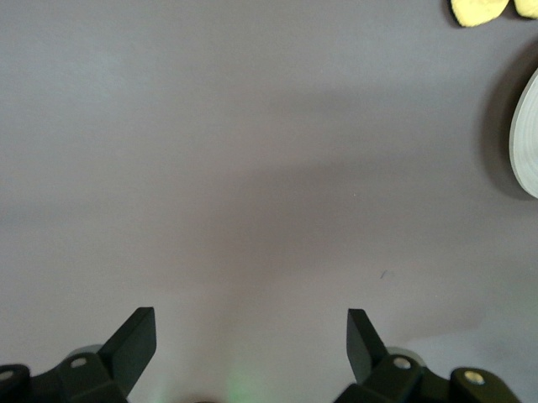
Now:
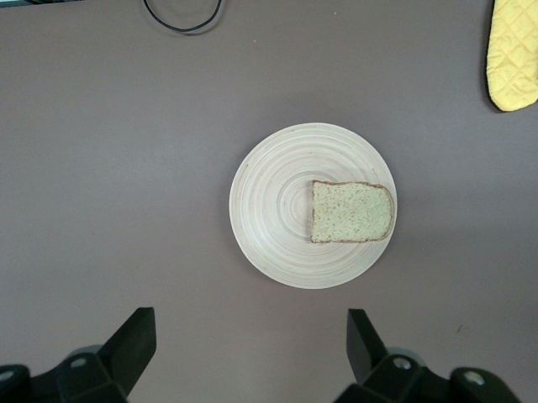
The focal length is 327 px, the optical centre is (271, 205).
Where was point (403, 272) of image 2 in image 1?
[330, 221]
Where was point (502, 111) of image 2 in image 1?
[461, 25]
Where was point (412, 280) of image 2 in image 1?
[340, 229]
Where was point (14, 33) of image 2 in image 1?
out of view
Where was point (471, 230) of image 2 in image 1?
[407, 172]
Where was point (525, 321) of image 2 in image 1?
[444, 261]
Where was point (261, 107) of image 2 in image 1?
out of view
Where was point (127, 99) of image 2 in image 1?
out of view
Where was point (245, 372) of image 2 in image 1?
hidden
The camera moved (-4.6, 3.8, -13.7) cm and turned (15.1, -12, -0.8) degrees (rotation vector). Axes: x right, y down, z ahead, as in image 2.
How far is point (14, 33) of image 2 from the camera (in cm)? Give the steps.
Match in image 1: out of view, so can't triangulate
Estimated depth ≈ 62.0 cm
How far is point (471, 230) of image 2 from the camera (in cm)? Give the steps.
Match in image 1: (407, 172)
Lens distortion: small
With the camera's turn undone = (407, 172) rotated by (-15.1, 12, 0.8) degrees = (498, 263)
Disparity in y = 263 − 230 = 33 px
Pixels from centre = 263 − 205 = 58 px
Depth = (focal length × move down − pixels from centre × move ahead) ÷ disparity = (327 × 3.8 − 58 × (-13.7)) ÷ 33 = (1242.6 − (-794.6)) ÷ 33 = 2037.2 ÷ 33 = 61.7 cm
